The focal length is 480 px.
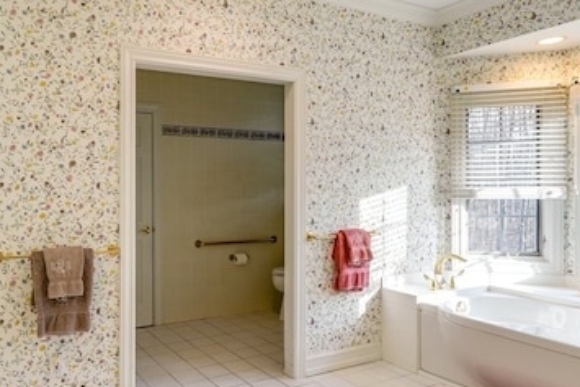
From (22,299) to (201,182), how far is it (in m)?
2.43

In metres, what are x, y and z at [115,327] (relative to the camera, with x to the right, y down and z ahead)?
(-0.96, 0.73, 2.48)

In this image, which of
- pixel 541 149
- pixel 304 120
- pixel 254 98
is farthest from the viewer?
pixel 254 98

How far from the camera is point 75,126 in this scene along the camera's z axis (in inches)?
91.2

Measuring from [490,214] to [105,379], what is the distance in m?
3.04

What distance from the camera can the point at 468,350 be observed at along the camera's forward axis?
306cm

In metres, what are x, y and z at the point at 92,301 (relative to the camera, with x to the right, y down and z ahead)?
(-1.06, 0.58, 2.40)

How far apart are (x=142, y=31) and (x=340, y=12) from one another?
56.9 inches

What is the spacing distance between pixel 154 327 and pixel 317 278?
175 centimetres

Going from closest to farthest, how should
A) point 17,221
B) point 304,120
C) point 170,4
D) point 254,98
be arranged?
1. point 17,221
2. point 170,4
3. point 304,120
4. point 254,98

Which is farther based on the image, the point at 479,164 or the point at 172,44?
the point at 479,164

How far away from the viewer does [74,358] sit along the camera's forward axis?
92.2 inches

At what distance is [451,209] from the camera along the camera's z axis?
13.0 ft

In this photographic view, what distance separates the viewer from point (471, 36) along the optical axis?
3.66m

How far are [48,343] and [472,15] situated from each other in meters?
3.50

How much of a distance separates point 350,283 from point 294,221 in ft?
1.91

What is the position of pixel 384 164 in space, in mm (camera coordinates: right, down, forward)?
(655, -214, 3628)

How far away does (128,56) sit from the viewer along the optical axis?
8.07ft

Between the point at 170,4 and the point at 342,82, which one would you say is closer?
the point at 170,4

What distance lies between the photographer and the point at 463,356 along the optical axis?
3102 millimetres

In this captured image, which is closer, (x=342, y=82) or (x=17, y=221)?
(x=17, y=221)

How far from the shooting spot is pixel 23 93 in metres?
2.16

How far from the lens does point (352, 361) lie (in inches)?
138
